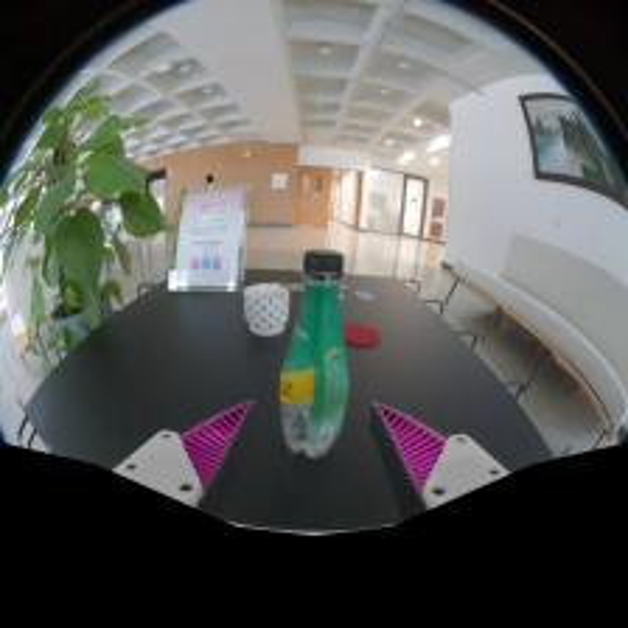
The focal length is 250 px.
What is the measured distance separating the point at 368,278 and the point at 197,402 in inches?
30.87

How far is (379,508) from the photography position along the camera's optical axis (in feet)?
0.564

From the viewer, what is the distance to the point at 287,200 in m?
6.495

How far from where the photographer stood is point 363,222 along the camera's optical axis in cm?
638.0

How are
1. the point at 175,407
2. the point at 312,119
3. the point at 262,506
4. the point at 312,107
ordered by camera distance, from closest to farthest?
1. the point at 262,506
2. the point at 175,407
3. the point at 312,107
4. the point at 312,119

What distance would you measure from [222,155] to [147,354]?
25.623 ft

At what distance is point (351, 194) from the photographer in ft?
21.224

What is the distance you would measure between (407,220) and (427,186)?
1.295 m

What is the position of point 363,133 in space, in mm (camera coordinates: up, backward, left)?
(4749, -5069, -1285)

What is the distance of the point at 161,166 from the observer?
19.083 feet

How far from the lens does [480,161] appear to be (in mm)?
2085

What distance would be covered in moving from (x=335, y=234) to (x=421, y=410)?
19.517 feet

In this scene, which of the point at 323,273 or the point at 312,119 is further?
the point at 312,119

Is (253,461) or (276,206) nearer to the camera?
(253,461)

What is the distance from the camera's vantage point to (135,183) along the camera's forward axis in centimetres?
40.2

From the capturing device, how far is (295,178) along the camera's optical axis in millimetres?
6315

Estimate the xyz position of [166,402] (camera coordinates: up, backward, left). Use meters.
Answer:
(-0.122, -0.275, 0.202)

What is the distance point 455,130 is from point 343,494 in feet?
14.285

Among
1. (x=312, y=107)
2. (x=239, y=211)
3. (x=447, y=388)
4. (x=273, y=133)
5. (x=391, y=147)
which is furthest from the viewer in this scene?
(x=391, y=147)

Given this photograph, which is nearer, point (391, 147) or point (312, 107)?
point (312, 107)

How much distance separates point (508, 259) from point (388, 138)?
5402 mm

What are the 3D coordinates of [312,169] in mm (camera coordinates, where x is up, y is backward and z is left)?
(4174, -6264, 49)

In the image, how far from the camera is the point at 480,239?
243.0cm
